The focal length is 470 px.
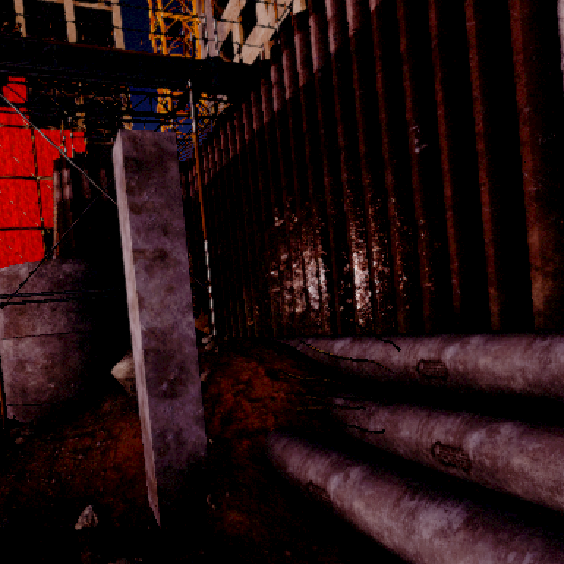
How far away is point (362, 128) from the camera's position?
24.1 ft

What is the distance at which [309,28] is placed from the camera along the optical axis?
879 cm

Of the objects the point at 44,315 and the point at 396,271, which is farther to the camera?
the point at 44,315

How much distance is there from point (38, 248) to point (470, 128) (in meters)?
37.0

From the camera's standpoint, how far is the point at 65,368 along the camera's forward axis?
9.65 meters

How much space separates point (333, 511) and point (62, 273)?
26.7ft

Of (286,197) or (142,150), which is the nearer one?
(142,150)

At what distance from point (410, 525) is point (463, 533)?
43 cm

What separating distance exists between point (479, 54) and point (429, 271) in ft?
7.86

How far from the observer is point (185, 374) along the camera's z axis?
16.1 feet

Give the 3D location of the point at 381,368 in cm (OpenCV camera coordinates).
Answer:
(124, 112, 596)

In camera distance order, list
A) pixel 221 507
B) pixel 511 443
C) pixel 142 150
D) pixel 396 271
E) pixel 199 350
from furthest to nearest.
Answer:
1. pixel 199 350
2. pixel 396 271
3. pixel 142 150
4. pixel 221 507
5. pixel 511 443

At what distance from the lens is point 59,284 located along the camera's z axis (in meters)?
9.83

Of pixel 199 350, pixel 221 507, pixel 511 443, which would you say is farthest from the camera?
pixel 199 350

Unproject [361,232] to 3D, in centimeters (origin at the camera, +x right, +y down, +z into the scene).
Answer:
(120, -72, 762)

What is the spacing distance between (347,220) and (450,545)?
5.47 meters

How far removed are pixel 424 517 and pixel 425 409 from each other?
163 centimetres

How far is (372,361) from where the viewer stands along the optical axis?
574cm

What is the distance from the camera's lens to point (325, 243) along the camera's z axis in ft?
27.9

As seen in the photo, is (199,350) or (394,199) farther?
(199,350)

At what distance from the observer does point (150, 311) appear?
4.83 metres

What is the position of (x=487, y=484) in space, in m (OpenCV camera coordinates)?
(1.73, 1.73, 3.98)

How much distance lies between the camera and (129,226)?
15.9 feet
